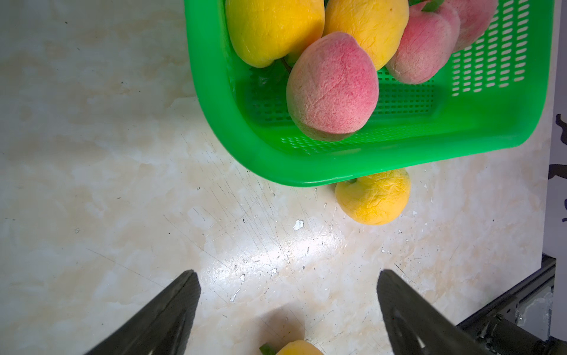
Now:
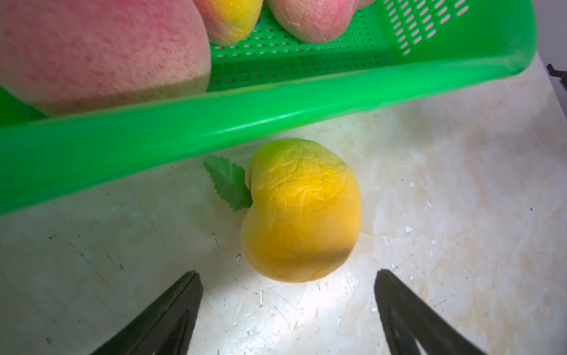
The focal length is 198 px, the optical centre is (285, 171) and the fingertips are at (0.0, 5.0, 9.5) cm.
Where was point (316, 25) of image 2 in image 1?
[411, 78]
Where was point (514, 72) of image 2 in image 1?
[512, 146]
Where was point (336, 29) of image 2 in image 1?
[420, 82]
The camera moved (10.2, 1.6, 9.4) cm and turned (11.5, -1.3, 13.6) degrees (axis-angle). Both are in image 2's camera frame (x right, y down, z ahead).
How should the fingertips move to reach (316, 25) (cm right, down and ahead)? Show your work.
Same point in image 1: (411, 78)
Lens distortion: small
Corrected for the turn = (411, 78) rotated by (-11.5, 1.3, -13.6) degrees = (387, 97)
Disparity in y = 97 - 25 = 72 px
Pixels from centre = 97 - 171 = -74 px
Depth = (focal length * move down - pixels from centre * move ahead) / disparity = (198 * 1.6 - (-74) * 9.4) / 72 = (316.8 - (-695.6)) / 72 = 1012.4 / 72 = 14.1 cm
Right of the camera ≈ 2.2 cm
Down from the camera ≈ -9.8 cm
Offset = (right, down, depth) - fingertips = (2.2, -9.8, 14.1) - (0.0, 5.0, 9.5) = (2.2, -14.8, 4.6) cm
Is that point where the fingertips would close? no
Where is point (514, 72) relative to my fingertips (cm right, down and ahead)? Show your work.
Same point in image 1: (512, 146)
Lens distortion: small, but non-square pixels can throw off triangulation
Estimated depth ≈ 12.0 cm
Right of the camera ≈ 13.9 cm
Down from the camera ≈ -5.6 cm
Offset = (right, down, depth) - fingertips = (13.9, -5.6, 12.0) - (0.0, 5.0, 9.5) = (13.9, -10.6, 2.5) cm
Is that point where the fingertips would close? no
